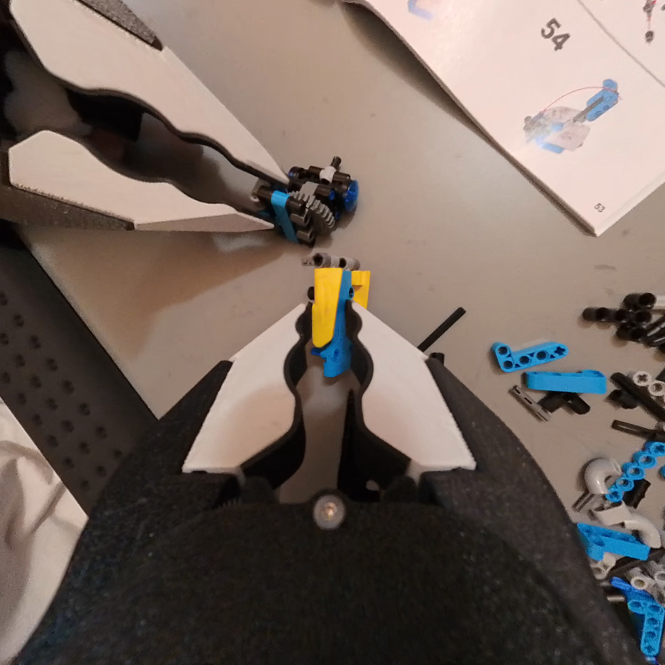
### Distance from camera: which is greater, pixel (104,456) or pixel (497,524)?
Pixel (104,456).

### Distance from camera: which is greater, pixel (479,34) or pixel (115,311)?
Pixel (115,311).

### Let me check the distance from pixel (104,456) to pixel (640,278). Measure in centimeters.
34.9 centimetres.

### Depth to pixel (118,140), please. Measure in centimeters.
15.2 centimetres.

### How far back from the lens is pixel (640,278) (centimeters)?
13.6 centimetres.

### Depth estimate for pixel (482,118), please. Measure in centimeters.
14.0 centimetres.

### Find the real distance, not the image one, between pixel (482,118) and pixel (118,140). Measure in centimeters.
19.1 centimetres.

